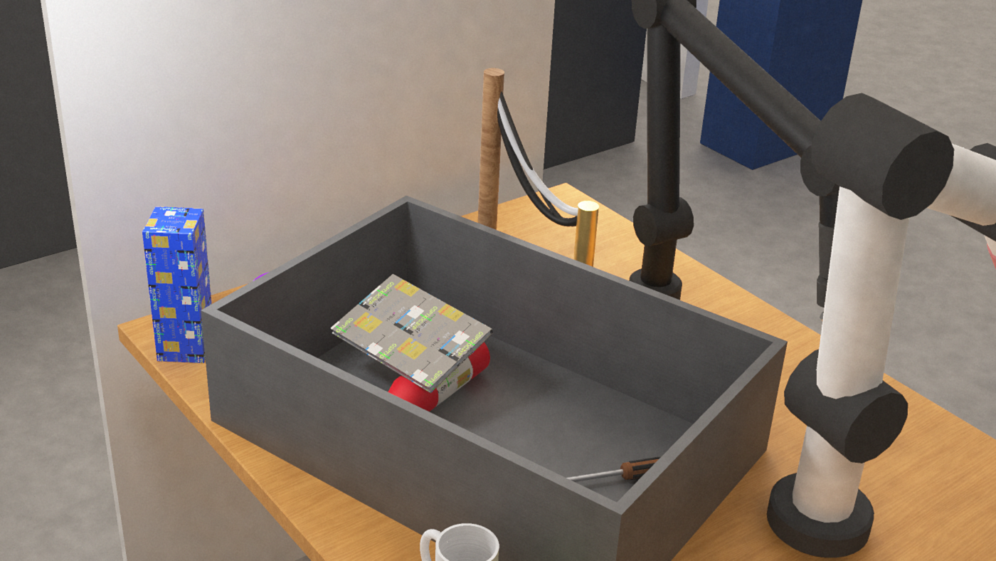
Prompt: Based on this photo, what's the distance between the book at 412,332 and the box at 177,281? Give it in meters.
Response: 0.3 m.

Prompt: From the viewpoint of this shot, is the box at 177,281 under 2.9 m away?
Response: Yes.

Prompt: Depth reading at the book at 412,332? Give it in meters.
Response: 1.7 m.

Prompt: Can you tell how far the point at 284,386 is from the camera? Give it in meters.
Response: 1.5 m.

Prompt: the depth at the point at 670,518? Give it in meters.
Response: 1.4 m.

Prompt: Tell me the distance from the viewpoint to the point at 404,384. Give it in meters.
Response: 1.6 m.

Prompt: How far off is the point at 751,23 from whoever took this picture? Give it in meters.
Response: 3.8 m.

